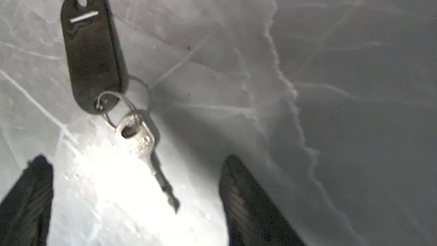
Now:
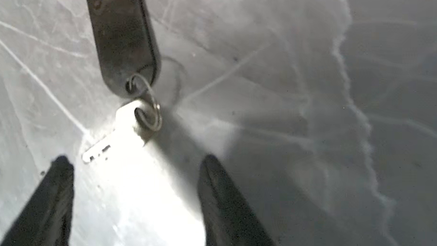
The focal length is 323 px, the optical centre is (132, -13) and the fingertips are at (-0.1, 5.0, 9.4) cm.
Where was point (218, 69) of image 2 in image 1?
[175, 58]
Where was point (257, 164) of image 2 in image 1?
[213, 136]
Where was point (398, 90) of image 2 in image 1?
[315, 60]
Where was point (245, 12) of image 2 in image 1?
[194, 7]
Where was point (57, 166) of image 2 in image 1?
[33, 166]
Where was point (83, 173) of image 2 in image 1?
[62, 164]
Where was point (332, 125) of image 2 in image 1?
[268, 95]
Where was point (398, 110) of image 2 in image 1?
[316, 76]
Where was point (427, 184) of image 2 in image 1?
[340, 134]
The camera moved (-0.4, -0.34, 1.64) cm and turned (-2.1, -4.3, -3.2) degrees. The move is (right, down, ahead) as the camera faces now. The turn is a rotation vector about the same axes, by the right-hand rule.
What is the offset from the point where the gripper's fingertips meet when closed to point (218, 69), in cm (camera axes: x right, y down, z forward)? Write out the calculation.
In image 1: (175, 58)
Lens distortion: small
Without the rotation = (175, 58) rotated by (2.1, 4.3, 3.2) degrees = (196, 49)
Parallax in x = 196 − 218 = -22 px
Pixels from centre = 196 − 132 = 64 px
Depth = (focal length × move right − pixels from centre × move ahead) ÷ parallax = (323 × (-0.4) − 64 × 1.64) ÷ (-22) = (-129.2 − 104.96) ÷ (-22) = -234.16 ÷ (-22) = 10.6 cm
Right of the camera ≈ 2.8 cm
Down from the camera ≈ 2.5 cm
Offset = (right, down, depth) − fingertips = (2.8, 2.5, 10.6) − (-0.1, 5.0, 9.4) = (2.9, -2.5, 1.2) cm
Is that point where the fingertips would close? no
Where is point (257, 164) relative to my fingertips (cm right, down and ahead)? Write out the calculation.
In image 1: (213, 136)
Lens distortion: small
Without the rotation = (213, 136) rotated by (2.1, 4.3, 3.2) degrees = (229, 130)
Parallax in y = 130 − 164 = -34 px
Pixels from centre = 130 − (-13) = 143 px
Depth = (focal length × move down − pixels from centre × move ahead) ÷ parallax = (323 × (-0.34) − 143 × 1.64) ÷ (-34) = (-109.82 − 234.52) ÷ (-34) = -344.34 ÷ (-34) = 10.1 cm
Right of the camera ≈ 3.9 cm
Down from the camera ≈ 5.2 cm
Offset = (right, down, depth) − fingertips = (3.9, 5.2, 10.1) − (-0.1, 5.0, 9.4) = (4.0, 0.2, 0.7) cm
Is that point where the fingertips would close? maybe
